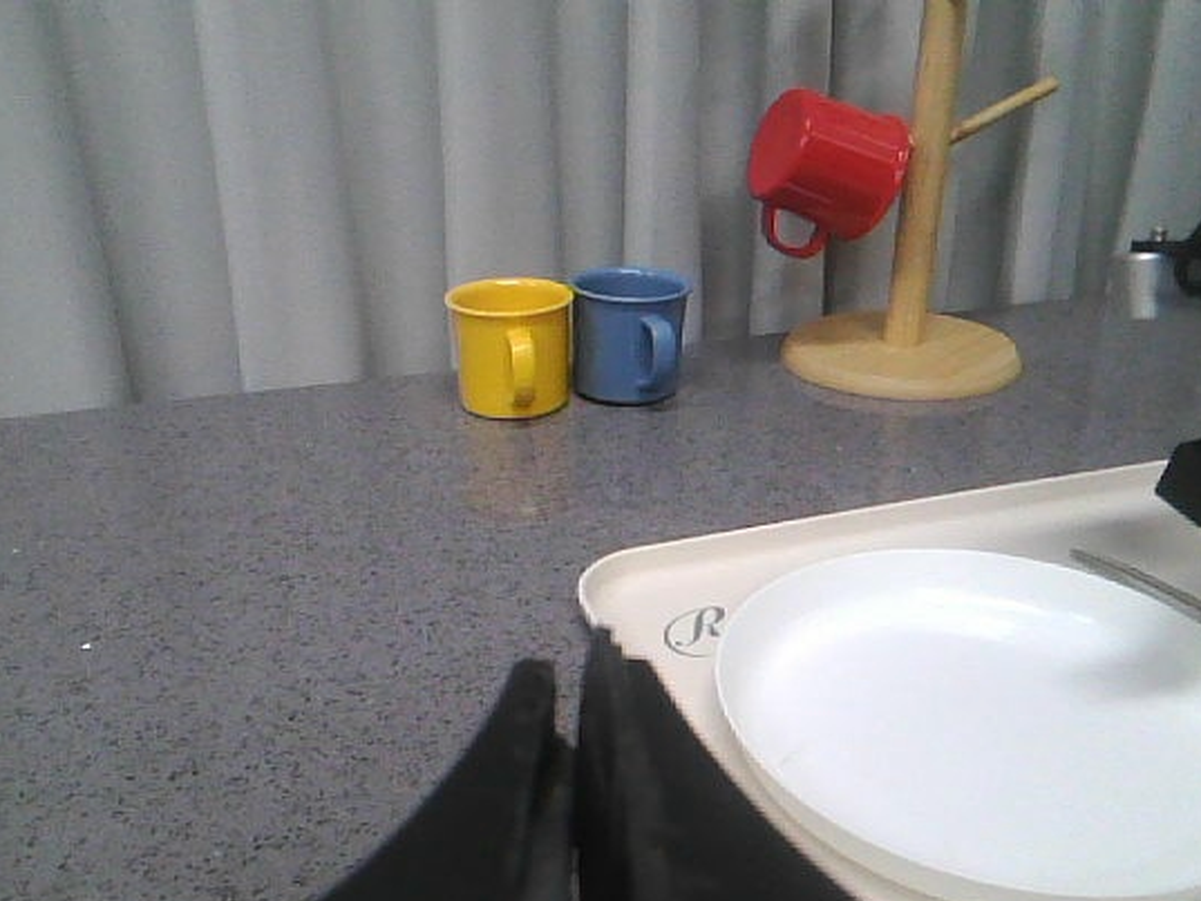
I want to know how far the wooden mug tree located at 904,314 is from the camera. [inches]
27.9 in
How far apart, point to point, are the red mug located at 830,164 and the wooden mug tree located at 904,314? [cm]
13.2 cm
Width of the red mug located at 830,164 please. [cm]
9.0 cm
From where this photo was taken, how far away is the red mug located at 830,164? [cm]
62.1 cm
